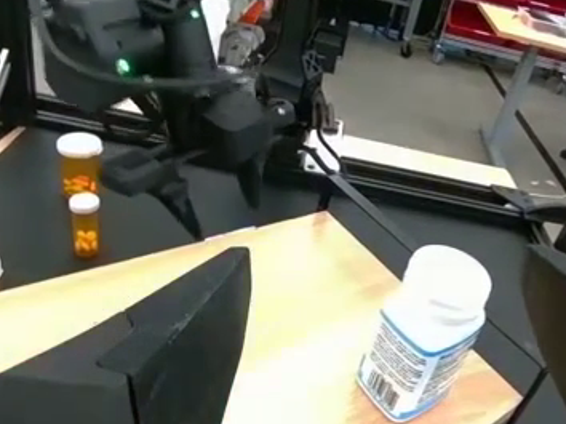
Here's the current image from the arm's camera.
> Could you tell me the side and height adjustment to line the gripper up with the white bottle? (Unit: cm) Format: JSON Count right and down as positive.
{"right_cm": 3, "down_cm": 8}
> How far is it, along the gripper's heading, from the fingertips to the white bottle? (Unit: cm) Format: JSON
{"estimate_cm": 10}
